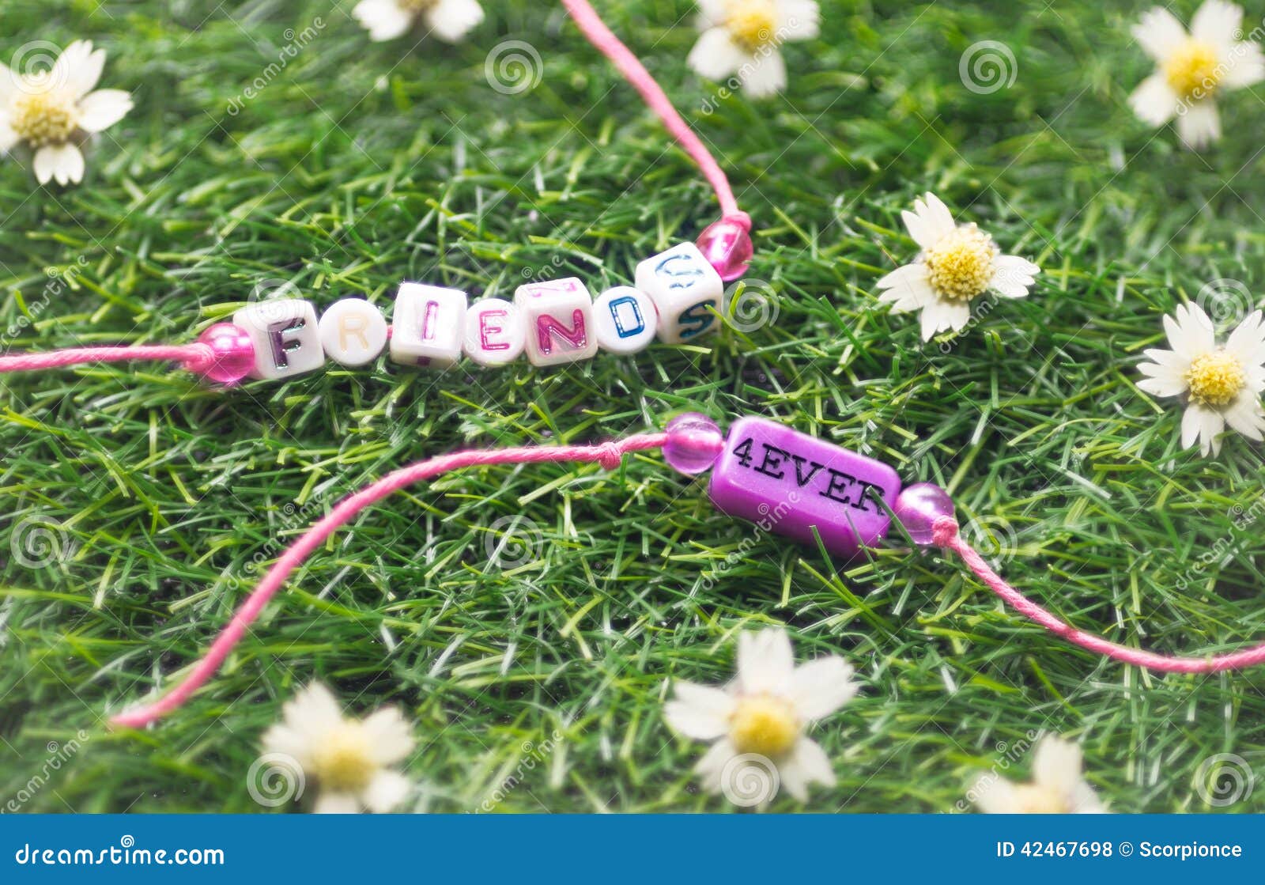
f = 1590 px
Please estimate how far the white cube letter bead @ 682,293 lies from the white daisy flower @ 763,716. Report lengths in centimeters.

3.8 cm.

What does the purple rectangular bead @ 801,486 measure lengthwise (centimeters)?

1.6 cm.

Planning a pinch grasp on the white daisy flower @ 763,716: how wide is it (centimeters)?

1.6 cm.

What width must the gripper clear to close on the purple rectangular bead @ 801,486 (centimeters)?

0.9 cm.

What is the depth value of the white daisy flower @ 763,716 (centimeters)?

13.1 cm.

